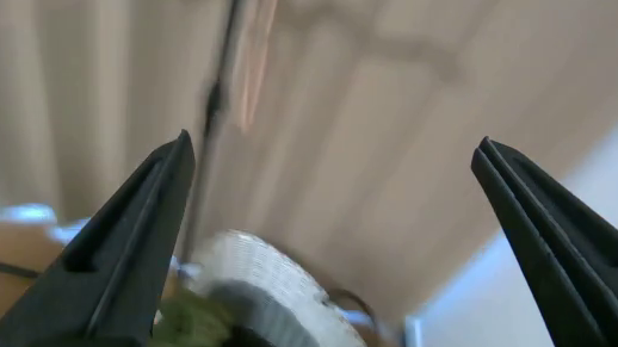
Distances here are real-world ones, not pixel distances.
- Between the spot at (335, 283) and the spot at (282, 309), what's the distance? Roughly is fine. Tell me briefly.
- Close to 41 cm.
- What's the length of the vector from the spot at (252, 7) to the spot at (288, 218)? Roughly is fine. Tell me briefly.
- It comes to 57 cm.
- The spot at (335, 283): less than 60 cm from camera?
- no
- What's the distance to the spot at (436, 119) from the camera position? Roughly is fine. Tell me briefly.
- Maybe 87 cm.
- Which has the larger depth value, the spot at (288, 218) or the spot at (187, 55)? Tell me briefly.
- The spot at (288, 218).
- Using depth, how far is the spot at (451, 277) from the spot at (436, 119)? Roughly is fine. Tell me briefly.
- I'd say 44 cm.
